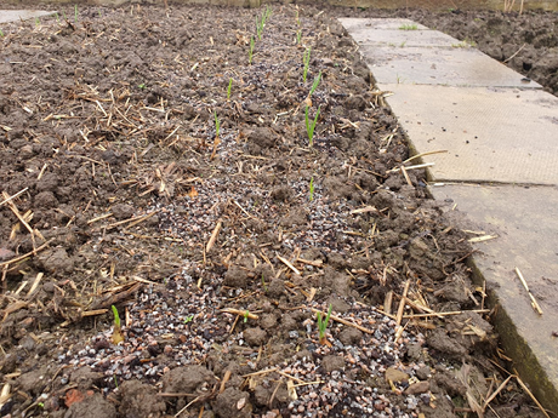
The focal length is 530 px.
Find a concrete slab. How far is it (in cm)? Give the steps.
Pixel: (439, 67)
Opposite edges: (364, 58), (540, 85)
Size in the image = √((540 − 364)² + (85 − 58)²) = 178 px
Physical size ≈ 54.6 cm
Distance from the camera = focal length × physical size ÷ size in the image = 530 × 54.6 ÷ 178 = 162.6 cm
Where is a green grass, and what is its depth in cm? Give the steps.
Pixel: (311, 125)
Opposite edges: (307, 107), (311, 145)
Size in the image = √((311 − 307)² + (145 − 107)²) = 38 px
Physical size ≈ 9.2 cm
Distance from the camera = focal length × physical size ÷ size in the image = 530 × 9.2 ÷ 38 = 128.3 cm
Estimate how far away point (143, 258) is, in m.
0.92
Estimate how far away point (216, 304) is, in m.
0.86
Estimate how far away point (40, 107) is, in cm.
123.3
